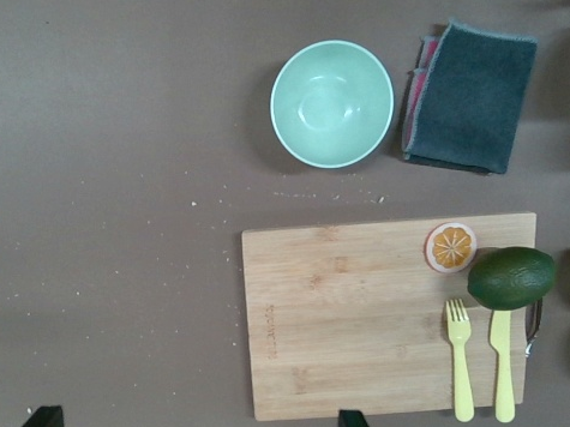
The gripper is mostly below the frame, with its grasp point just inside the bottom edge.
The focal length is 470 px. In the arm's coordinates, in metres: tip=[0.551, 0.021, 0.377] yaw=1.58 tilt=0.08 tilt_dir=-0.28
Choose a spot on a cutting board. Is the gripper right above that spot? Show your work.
Cutting board: at (346, 300)
Spot straight below the gripper: (230, 238)
Offset right in the picture ≈ 0.133 m
Offset up in the picture ≈ -0.070 m
Picture right, in the arm's axes = (cos(yaw), sin(yaw)) = (cos(1.58), sin(1.58)) = (-0.009, 1.000)
Picture up, in the arm's axes = (-sin(yaw), cos(yaw)) = (-1.000, -0.009)
Move = offset right × picture right + offset up × picture up = 0.133 × (-0.009, 1.000) + (-0.070) × (-1.000, -0.009) = (0.069, 0.134) m
Target = tip + move = (0.551, 0.021) + (0.069, 0.134) = (0.620, 0.155) m
Length of the move = √(0.069² + 0.134²) = 0.151 m
Lined up (within 0.02 m)? 0.151 ≥ 0.02, so no
